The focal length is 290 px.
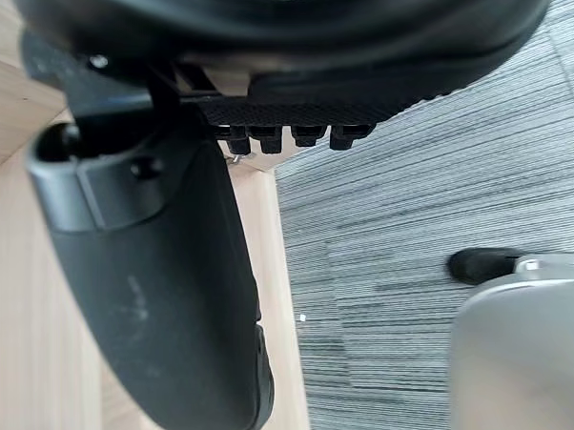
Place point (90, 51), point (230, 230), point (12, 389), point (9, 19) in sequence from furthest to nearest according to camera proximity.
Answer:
point (12, 389) > point (9, 19) > point (230, 230) > point (90, 51)

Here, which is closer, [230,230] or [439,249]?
[230,230]

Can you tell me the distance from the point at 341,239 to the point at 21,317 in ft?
1.787

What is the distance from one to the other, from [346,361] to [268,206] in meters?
0.395

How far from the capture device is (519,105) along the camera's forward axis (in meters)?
0.491

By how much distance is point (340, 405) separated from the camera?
61.7 centimetres

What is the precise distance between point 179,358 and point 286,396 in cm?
67.1

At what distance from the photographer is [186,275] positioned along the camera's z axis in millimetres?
62

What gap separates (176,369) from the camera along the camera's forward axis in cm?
7.0

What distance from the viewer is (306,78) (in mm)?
54

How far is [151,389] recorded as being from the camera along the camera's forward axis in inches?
2.86

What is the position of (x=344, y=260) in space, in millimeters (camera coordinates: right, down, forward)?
(130, 102, 641)

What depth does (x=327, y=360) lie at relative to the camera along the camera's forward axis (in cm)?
64.1

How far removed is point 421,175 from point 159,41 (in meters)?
0.601

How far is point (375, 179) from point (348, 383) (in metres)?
0.442

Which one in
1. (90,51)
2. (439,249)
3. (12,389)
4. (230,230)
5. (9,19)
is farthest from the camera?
(439,249)

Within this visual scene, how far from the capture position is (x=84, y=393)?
327mm

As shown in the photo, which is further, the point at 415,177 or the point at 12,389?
the point at 415,177

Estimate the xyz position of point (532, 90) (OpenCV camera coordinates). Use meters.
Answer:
(0.429, -0.219, 0.483)

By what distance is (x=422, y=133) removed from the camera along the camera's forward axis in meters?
0.574

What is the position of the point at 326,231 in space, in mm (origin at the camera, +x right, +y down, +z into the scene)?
(94, 38, 671)
